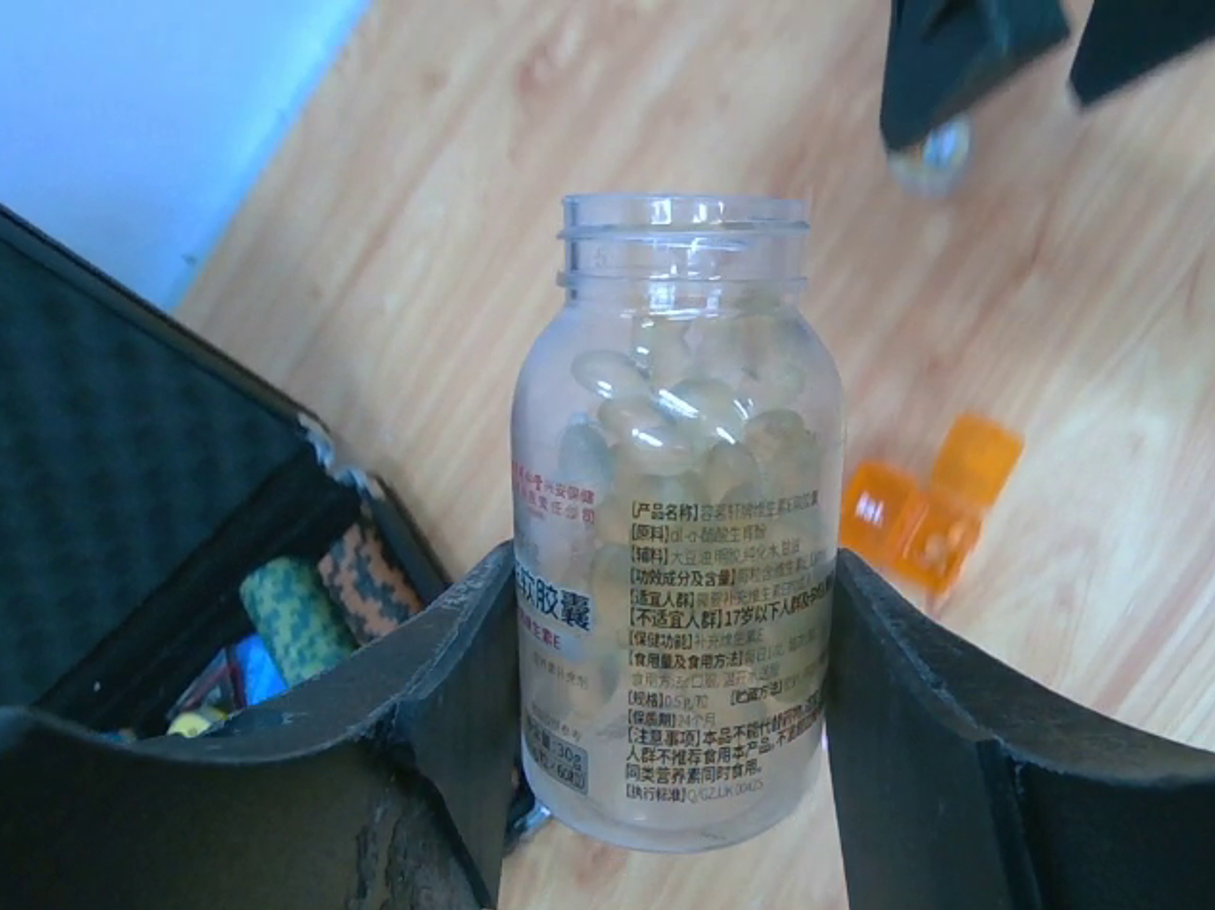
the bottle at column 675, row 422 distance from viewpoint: 0.106 m
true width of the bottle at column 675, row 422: 0.046 m
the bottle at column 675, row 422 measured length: 0.090 m
